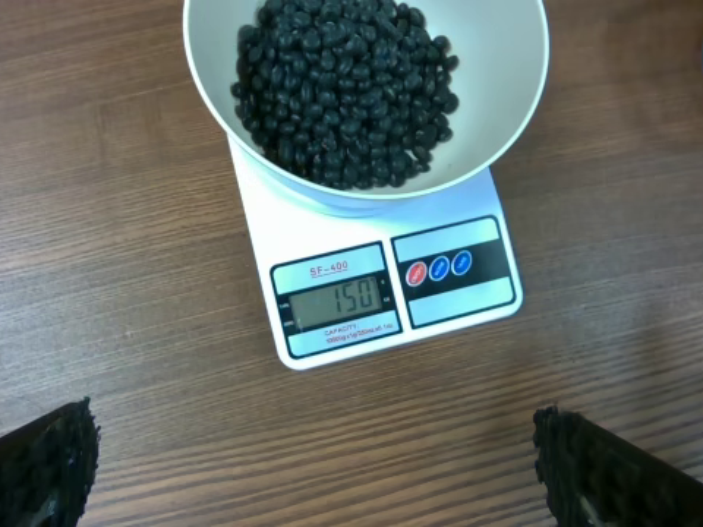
What is the depth gap between the gripper fingertips and the white bowl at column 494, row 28, along the approach direction only in m? Answer in JSON.
Answer: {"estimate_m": 0.213}
Quick one: is the white bowl leftward of the tool tip? Answer in JSON.
Answer: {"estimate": false}
After going 0.08m forward, am I still short of the scale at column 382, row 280? Answer in JSON.
Answer: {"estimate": true}
Is the scale sitting left or right of the fingertips? Answer in JSON.
Answer: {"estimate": "right"}
